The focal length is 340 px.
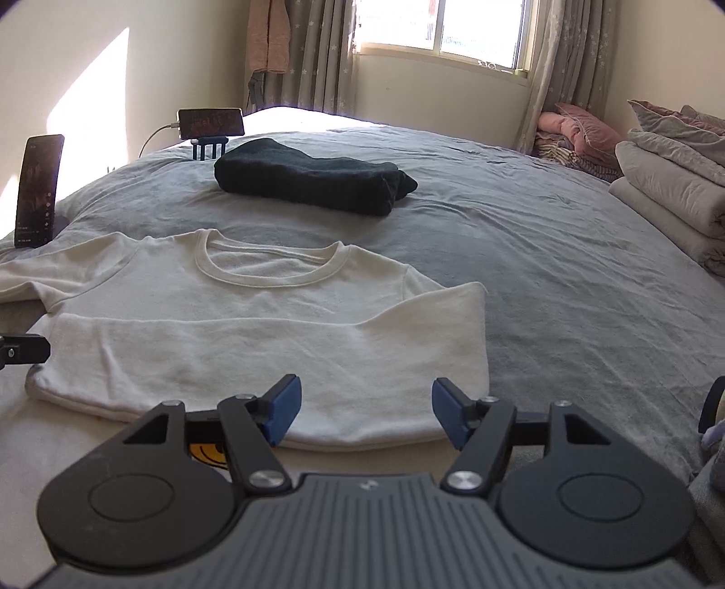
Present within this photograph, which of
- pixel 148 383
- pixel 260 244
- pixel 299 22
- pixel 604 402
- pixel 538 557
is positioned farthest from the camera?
pixel 299 22

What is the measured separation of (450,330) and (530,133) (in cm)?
232.4

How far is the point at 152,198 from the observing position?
0.419 metres

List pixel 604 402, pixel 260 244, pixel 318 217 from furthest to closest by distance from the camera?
pixel 318 217, pixel 260 244, pixel 604 402

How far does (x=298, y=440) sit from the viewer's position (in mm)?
163

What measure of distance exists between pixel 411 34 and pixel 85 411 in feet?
8.791

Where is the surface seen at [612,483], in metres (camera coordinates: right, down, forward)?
(0.048, 0.036, 0.045)

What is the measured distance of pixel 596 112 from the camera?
1793mm

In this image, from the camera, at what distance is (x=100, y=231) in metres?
0.332

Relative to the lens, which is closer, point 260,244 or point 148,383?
point 148,383

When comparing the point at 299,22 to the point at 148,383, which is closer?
the point at 148,383

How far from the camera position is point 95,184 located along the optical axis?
455mm

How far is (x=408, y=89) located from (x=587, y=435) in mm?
2480

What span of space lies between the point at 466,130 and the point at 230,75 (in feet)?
5.672

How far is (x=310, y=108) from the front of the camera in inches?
80.81

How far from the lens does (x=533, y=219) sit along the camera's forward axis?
52.3 centimetres

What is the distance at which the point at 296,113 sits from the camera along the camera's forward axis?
1.188 metres

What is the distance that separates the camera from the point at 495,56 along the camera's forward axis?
1.888 m

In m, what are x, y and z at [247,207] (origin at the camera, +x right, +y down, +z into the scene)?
(-0.155, -0.124, 0.412)

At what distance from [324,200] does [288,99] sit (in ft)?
6.961

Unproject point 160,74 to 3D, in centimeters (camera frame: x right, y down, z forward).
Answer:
(-103.3, -114.4, 117.4)

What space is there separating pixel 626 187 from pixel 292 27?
2.180m

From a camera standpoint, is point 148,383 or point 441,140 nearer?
point 148,383
